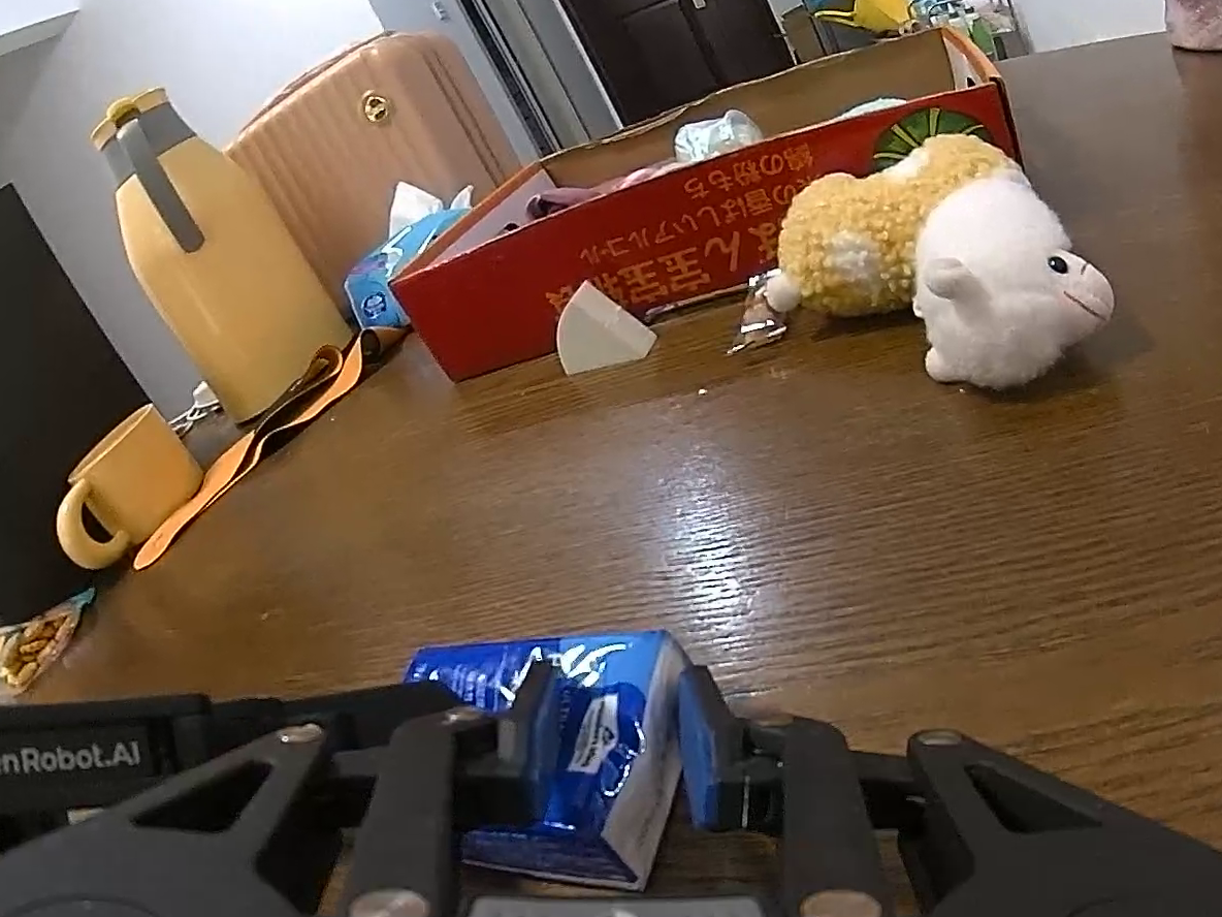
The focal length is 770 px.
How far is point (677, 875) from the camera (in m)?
0.13
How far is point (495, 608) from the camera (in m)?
0.25
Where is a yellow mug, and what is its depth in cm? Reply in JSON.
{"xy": [138, 474], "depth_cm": 50.5}
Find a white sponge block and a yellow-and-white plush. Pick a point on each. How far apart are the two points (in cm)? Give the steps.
White sponge block: at (597, 335), depth ≈ 35.2 cm
Yellow-and-white plush: at (953, 236), depth ≈ 21.2 cm
Gap in the image plane ≈ 11.4 cm
Depth gap = 35.2 − 21.2 = 14.0 cm
Straight-line distance = √(gap in the image plane² + depth gap²) = √(11.4² + 14.0²) = 18.1 cm
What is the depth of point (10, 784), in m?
0.10
